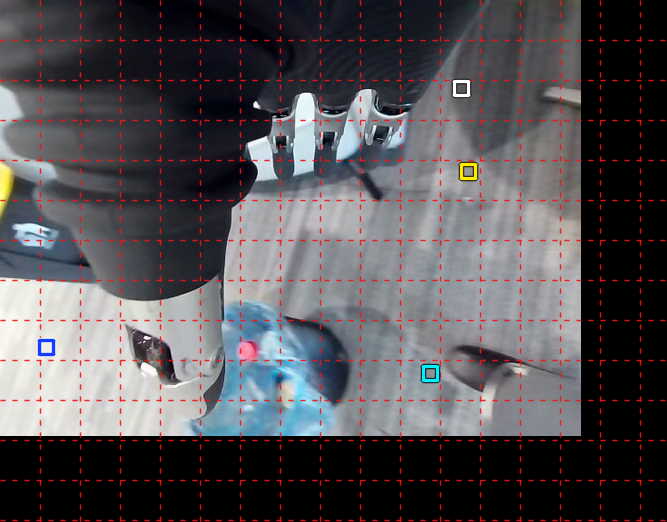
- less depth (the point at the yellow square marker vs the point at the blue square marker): point at the yellow square marker
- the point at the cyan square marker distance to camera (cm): 49.6
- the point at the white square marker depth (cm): 60.9
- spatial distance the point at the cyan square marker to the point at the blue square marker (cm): 158.2
